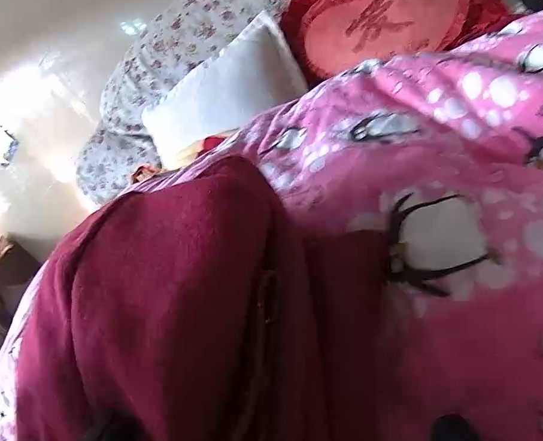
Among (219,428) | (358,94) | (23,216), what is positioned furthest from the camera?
(23,216)

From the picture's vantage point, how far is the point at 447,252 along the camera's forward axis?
124 mm

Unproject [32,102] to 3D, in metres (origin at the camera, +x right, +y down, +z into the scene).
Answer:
(-0.972, -0.555, 1.248)

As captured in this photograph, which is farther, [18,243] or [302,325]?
[18,243]

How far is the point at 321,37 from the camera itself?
2.208 feet

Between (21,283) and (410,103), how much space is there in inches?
81.53

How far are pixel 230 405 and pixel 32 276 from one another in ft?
6.956

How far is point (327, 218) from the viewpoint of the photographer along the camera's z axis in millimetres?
177

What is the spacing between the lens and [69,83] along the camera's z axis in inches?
47.06

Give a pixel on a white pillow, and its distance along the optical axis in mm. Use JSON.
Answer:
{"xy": [228, 82], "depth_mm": 710}

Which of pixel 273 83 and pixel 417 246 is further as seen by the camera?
pixel 273 83

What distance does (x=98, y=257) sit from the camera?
0.448ft

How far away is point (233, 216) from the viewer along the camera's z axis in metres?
0.126

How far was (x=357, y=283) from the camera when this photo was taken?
131mm

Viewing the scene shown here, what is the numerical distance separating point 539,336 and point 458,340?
0.026 m

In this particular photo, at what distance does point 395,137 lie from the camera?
0.739 feet

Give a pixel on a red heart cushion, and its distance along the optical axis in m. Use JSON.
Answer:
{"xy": [384, 18], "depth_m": 0.568}

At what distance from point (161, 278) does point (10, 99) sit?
1671 mm

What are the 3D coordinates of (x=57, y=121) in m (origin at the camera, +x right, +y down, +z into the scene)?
(-0.854, -0.455, 1.291)
